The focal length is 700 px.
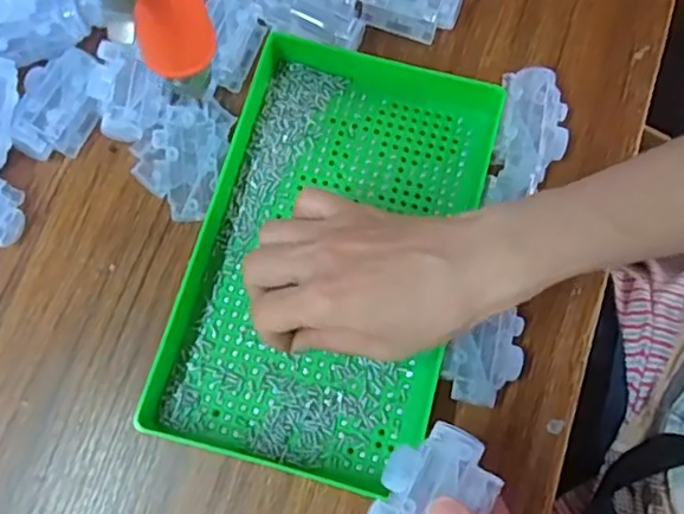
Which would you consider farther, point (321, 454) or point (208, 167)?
point (208, 167)

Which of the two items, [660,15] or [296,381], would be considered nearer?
[296,381]

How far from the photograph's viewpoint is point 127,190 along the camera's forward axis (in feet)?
1.45

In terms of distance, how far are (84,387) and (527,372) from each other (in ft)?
0.84

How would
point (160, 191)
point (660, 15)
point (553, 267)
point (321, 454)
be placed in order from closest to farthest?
point (553, 267)
point (321, 454)
point (160, 191)
point (660, 15)

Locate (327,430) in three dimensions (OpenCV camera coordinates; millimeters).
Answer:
(-8, 95, 386)

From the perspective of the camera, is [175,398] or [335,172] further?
[335,172]

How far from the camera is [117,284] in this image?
42.2cm

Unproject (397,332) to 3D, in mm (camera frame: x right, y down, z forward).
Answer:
(27, 36, 339)

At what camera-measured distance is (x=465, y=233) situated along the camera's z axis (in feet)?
1.07

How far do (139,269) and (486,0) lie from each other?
0.954 feet

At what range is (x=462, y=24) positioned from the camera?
47.3 centimetres

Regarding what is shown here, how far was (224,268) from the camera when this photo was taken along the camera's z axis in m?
0.41

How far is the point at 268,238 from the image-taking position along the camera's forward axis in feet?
1.21

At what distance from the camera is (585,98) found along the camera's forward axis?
0.45 meters

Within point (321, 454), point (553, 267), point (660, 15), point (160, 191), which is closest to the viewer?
point (553, 267)

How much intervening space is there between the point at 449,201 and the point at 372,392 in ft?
0.40

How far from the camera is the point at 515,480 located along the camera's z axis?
39.0 cm

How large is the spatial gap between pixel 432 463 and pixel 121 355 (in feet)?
0.66

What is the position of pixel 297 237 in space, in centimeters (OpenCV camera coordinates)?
(-2.3, -1.0, 36.0)

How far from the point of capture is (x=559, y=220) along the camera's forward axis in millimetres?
318

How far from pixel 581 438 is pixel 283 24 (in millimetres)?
371

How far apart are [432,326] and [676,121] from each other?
3.464ft
